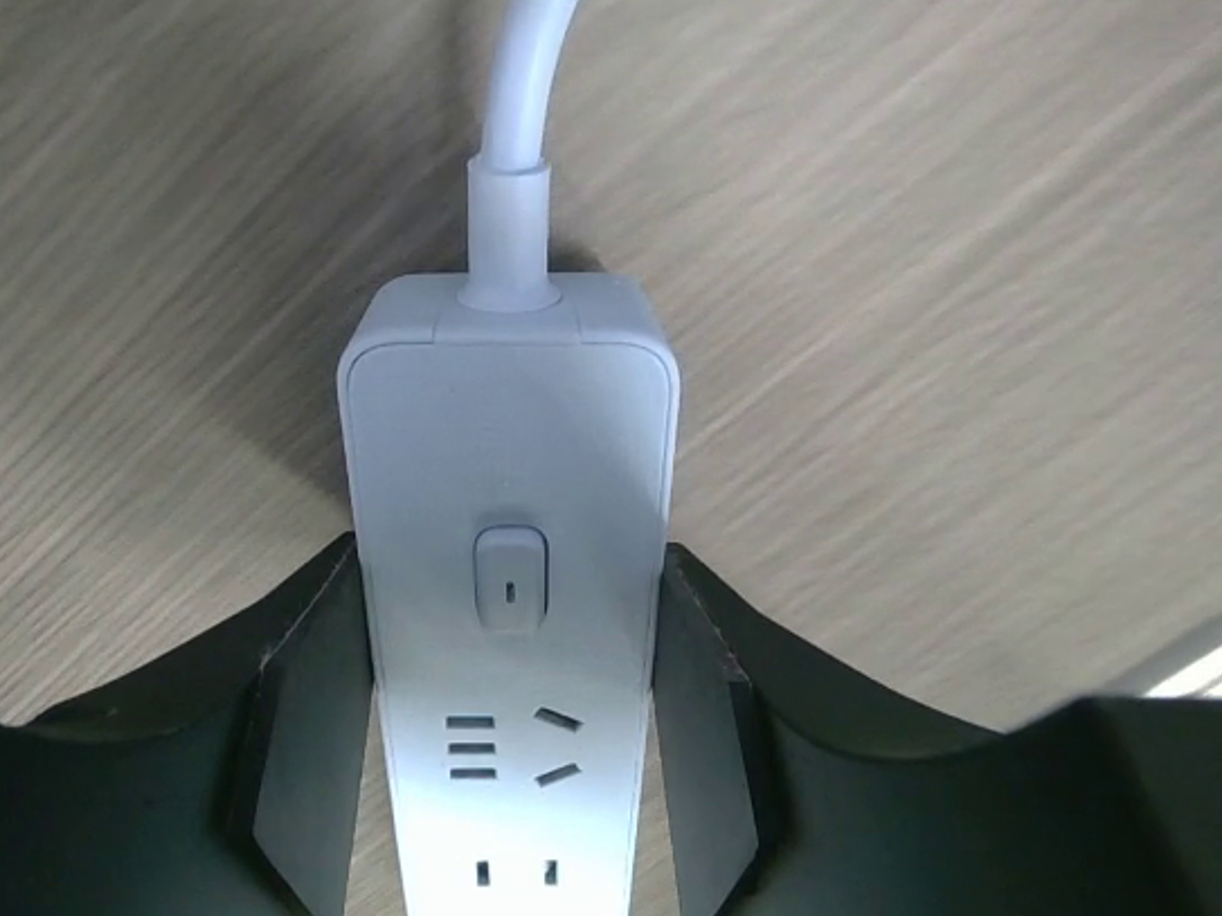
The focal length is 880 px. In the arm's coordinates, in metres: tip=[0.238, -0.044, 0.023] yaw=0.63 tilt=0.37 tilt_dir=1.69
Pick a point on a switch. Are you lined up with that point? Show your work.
Switch: pixel (514, 575)
Going straight down, the gripper lands at: (515, 559)
Gap right in the picture ≈ -0.004 m
Gap up in the picture ≈ 0.014 m
Picture right, in the arm's axes = (cos(yaw), sin(yaw)) = (cos(0.63), sin(0.63)) = (0.808, 0.589)
Picture up, in the arm's axes = (-sin(yaw), cos(yaw)) = (-0.589, 0.808)
Move = gap right · picture right + gap up · picture up = -0.004 · (0.808, 0.589) + 0.014 · (-0.589, 0.808) = (-0.011, 0.009) m
New position = tip + move = (0.238, -0.044) + (-0.011, 0.009) = (0.227, -0.035) m
Distance to move = √((-0.011)² + 0.009²) = 0.014 m
Lined up (within 0.02 m)? 0.014 < 0.02, so yes
